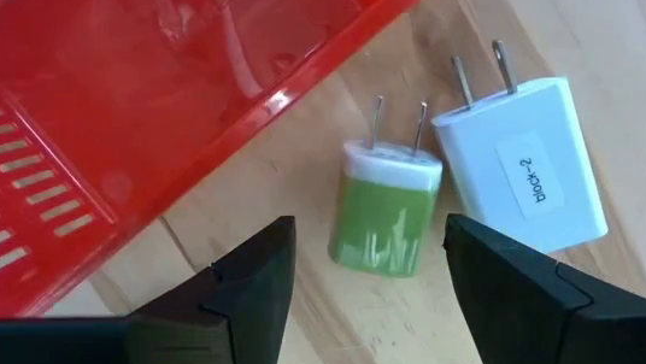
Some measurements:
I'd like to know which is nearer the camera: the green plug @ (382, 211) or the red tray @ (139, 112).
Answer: the green plug
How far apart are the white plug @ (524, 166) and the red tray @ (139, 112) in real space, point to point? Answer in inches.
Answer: around 5.2 inches
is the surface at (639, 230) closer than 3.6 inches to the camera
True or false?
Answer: false
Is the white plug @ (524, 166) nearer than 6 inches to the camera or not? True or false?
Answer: true
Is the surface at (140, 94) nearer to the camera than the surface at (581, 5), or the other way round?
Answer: the surface at (581, 5)
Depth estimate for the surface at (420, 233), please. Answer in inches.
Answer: around 4.9 inches
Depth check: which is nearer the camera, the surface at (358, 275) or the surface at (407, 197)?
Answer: the surface at (407, 197)
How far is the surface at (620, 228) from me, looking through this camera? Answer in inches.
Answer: around 5.2 inches
